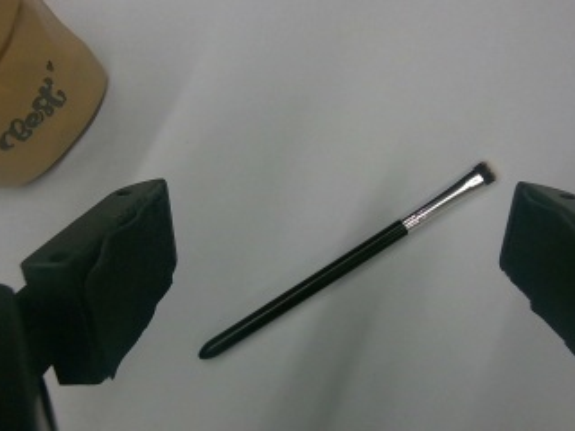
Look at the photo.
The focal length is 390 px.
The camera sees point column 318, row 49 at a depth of 0.19 m.
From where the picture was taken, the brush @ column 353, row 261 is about 0.17 m away.
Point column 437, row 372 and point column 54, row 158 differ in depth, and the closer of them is point column 437, row 372.
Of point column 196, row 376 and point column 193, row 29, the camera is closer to point column 196, row 376.
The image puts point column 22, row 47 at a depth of 0.15 m.
